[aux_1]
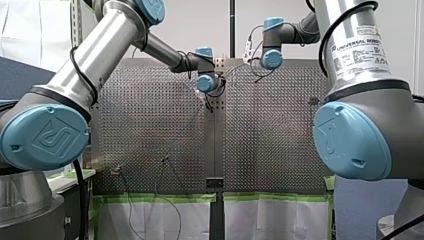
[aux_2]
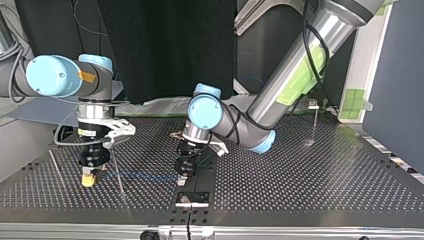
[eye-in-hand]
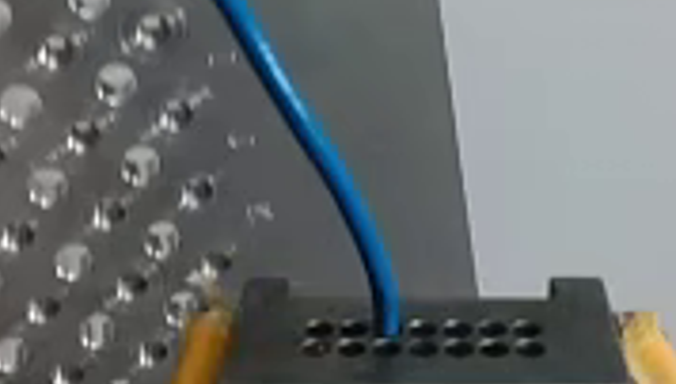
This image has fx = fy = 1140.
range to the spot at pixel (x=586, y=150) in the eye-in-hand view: 36.9 inches
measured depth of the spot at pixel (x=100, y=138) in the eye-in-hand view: 9.8 inches
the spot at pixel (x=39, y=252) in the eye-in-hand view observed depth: 10.2 inches
